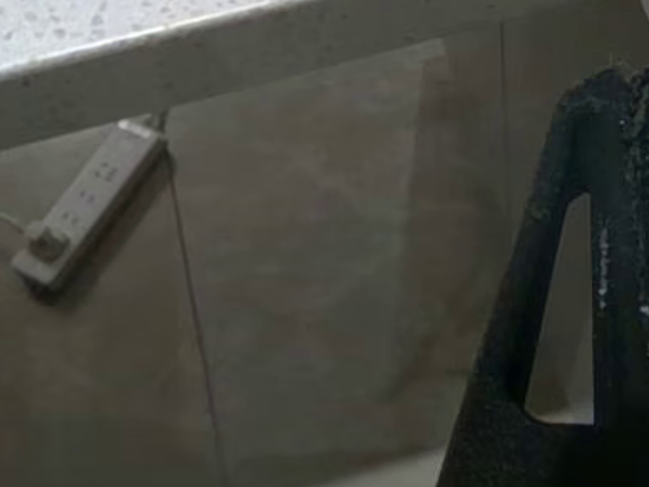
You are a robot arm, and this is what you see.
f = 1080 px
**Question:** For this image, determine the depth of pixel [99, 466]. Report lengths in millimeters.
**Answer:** I'd say 1194 mm.

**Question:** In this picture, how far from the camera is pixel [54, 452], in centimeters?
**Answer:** 120.9 cm from the camera.

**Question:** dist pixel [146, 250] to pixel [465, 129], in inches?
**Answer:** About 15.7 in.

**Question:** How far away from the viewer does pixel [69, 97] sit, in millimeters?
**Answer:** Somewhere near 352 mm.

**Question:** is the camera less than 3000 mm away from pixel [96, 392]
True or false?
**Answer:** True.

